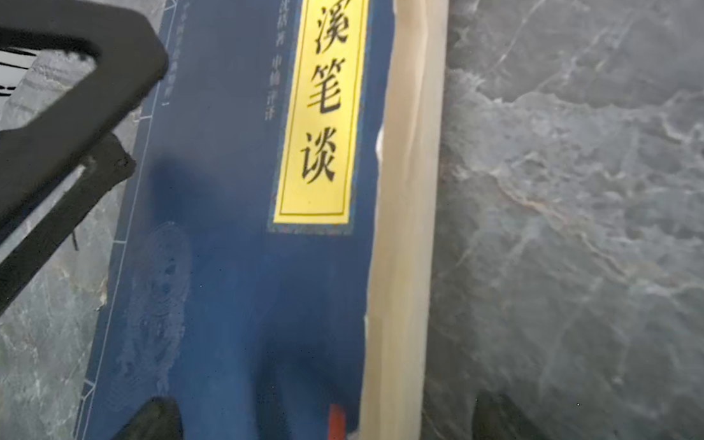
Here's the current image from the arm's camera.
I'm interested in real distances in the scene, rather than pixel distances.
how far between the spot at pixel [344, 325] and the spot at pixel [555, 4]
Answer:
around 9.2 centimeters
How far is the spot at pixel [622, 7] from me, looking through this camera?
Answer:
around 10.1 centimeters
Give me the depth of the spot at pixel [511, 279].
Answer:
around 10.5 centimeters
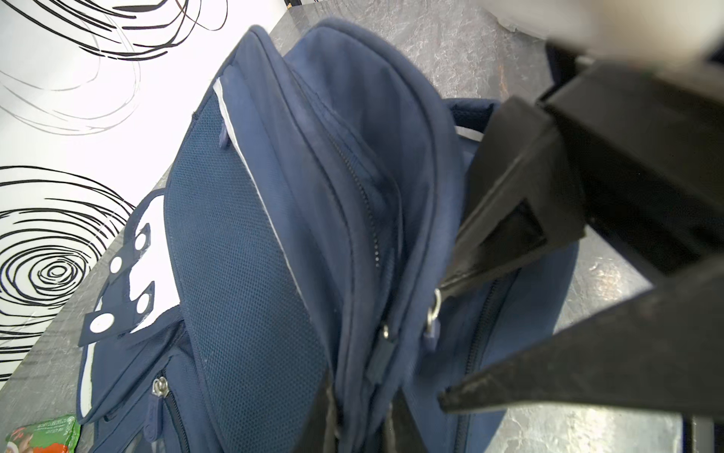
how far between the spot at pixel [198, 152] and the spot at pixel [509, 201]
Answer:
around 23.1 centimeters
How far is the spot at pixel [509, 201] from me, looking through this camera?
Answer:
around 8.2 centimeters
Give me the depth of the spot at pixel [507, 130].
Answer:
around 7.6 centimeters
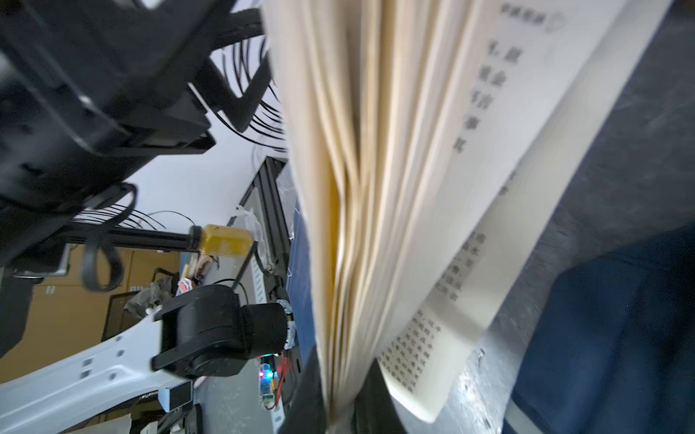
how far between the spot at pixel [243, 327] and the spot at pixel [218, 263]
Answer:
around 39.2 centimeters
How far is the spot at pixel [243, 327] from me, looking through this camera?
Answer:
around 28.6 centimeters
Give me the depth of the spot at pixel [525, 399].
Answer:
around 12.8 centimeters
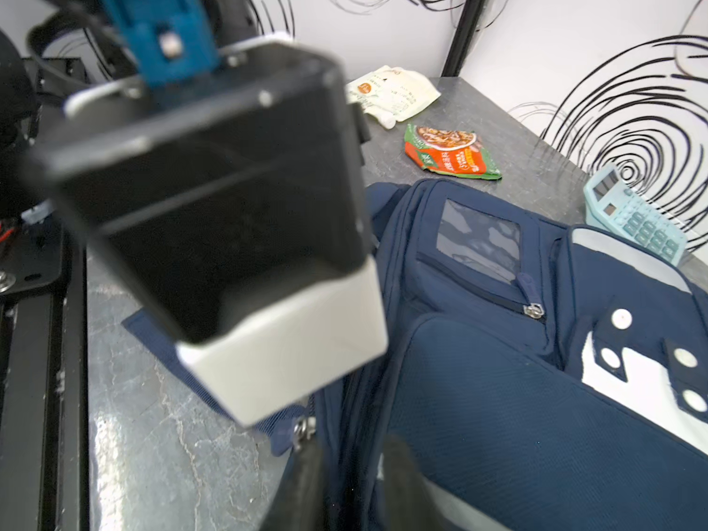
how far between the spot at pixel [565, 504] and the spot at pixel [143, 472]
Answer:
around 23.5 centimeters
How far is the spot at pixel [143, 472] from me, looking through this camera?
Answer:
around 19.1 centimeters
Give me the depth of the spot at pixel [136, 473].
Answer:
around 19.0 centimeters
